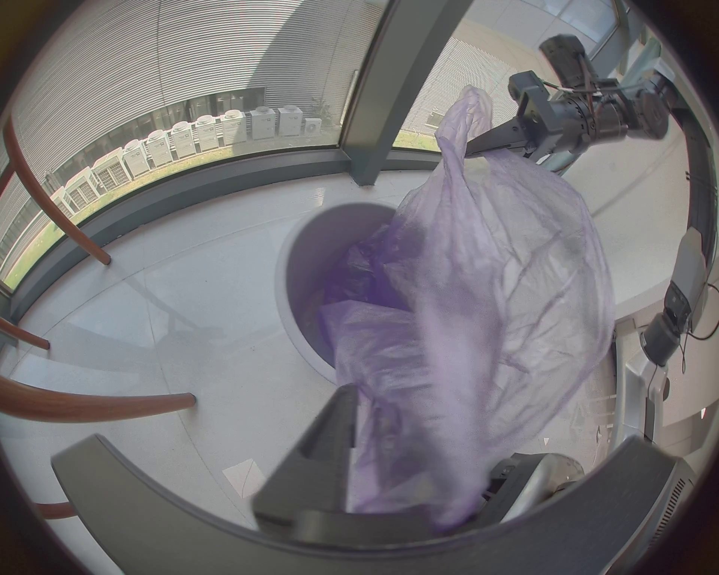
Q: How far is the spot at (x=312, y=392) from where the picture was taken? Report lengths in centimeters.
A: approx. 34.0cm
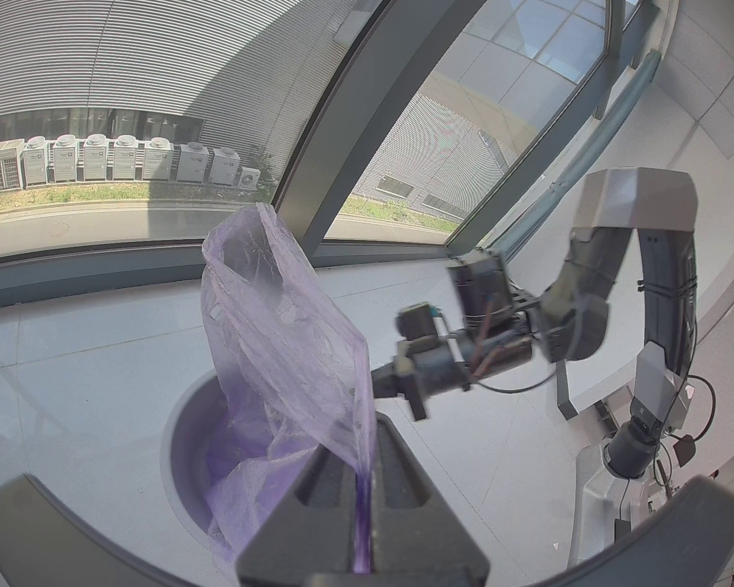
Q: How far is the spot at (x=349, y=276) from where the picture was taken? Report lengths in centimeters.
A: approx. 92.4cm
